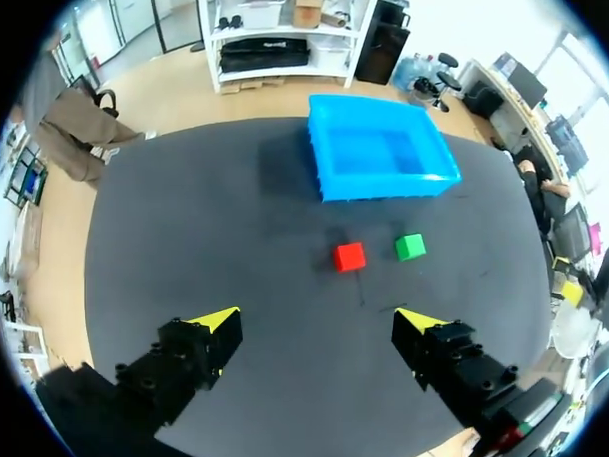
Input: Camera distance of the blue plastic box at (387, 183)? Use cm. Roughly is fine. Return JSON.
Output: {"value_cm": 26}
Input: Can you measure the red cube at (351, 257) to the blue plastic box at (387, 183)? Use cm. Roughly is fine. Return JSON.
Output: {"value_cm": 11}
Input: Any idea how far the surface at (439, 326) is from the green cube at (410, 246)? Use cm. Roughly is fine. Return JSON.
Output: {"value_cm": 21}
